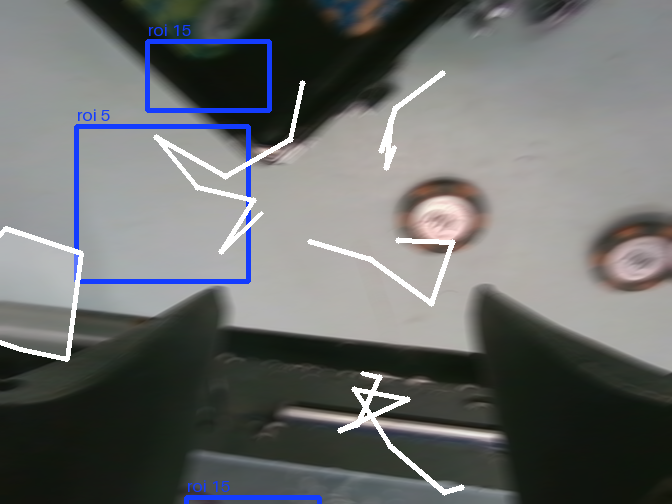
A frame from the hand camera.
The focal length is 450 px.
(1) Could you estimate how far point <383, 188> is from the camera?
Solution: Around 21.0 cm.
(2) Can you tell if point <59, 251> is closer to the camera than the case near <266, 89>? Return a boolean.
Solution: False
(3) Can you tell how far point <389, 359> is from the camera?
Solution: Around 28.4 cm.
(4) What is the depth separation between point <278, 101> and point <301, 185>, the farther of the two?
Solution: Around 5.4 cm.
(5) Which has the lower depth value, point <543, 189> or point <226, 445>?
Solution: Point <543, 189>.
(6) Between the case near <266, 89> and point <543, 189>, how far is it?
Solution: Around 12.8 cm.
